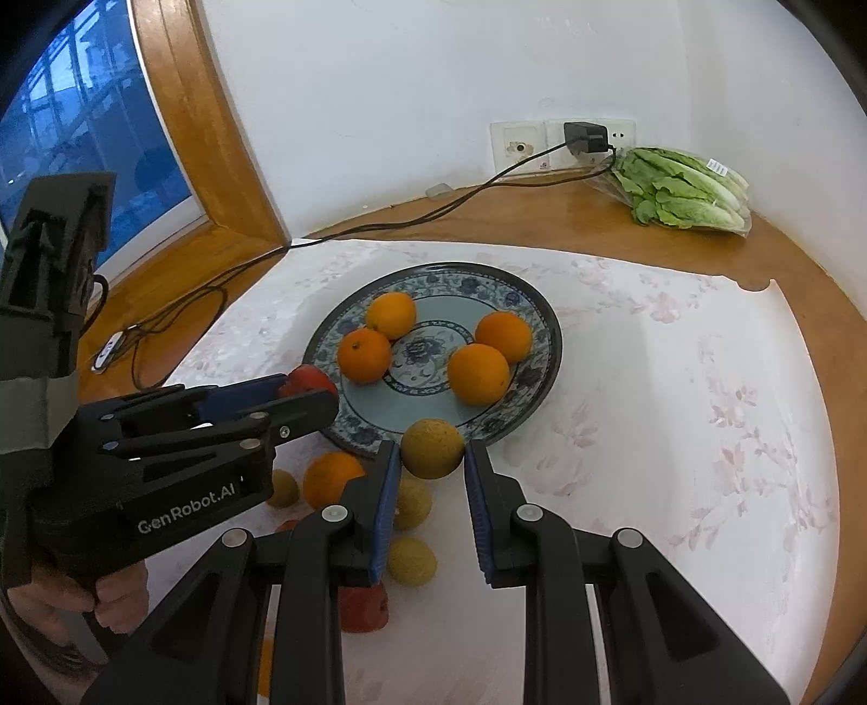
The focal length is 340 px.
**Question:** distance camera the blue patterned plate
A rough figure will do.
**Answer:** 26 cm, roughly.

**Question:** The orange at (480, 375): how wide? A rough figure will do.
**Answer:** Something like 3 cm.

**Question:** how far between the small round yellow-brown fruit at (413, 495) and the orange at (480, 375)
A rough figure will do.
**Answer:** roughly 7 cm

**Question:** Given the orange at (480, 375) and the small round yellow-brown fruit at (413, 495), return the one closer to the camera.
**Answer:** the small round yellow-brown fruit

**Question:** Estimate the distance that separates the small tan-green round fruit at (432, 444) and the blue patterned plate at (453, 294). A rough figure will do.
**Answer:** Roughly 17 cm.

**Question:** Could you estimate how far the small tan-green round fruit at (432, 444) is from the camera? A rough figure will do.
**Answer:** I'd estimate 11 cm.

